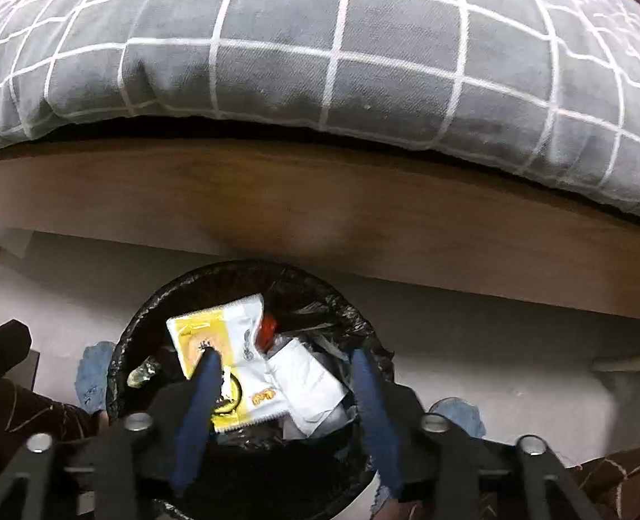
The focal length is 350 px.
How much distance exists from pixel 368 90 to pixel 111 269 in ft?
2.154

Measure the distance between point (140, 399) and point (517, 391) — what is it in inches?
23.43

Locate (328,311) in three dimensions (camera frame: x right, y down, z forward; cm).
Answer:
(0.8, 5.0, 33.5)

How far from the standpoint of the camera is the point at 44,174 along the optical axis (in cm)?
22.6

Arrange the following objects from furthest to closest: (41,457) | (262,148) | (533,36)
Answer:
(262,148)
(533,36)
(41,457)

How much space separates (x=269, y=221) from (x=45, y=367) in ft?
2.085

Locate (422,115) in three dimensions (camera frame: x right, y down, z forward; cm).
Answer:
(4.3, -5.9, 12.8)

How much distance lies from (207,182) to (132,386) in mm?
235

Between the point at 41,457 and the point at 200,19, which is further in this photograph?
the point at 200,19

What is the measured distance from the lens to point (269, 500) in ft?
0.973

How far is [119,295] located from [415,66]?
647 millimetres

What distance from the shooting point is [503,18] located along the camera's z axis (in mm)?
110

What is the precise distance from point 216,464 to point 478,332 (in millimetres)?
474

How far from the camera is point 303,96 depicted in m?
0.130

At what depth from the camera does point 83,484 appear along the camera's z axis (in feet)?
0.179

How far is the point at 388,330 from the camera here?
564 mm

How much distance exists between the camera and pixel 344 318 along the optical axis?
32.3 centimetres

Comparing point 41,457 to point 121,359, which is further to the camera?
point 121,359

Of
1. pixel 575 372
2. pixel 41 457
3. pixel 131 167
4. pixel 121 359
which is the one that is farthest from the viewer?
pixel 575 372

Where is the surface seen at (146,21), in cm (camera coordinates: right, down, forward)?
(-7.7, -11.2, 11.7)

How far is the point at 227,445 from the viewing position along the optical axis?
0.429m

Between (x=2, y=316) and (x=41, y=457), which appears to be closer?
(x=41, y=457)

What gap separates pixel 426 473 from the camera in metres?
0.062
